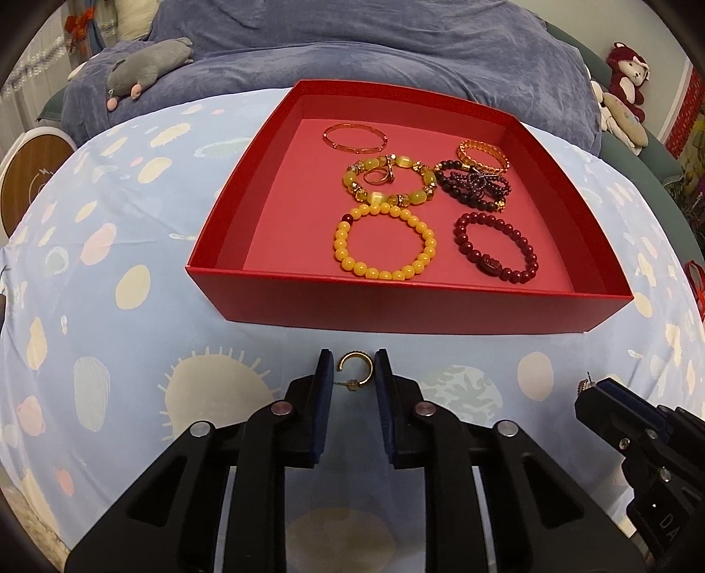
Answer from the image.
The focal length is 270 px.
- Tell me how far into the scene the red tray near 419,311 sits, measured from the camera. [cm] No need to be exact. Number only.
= 11
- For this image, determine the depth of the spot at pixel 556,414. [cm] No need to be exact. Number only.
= 11
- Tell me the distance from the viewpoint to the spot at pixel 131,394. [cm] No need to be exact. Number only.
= 10
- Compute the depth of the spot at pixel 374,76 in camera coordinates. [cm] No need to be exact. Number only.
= 61
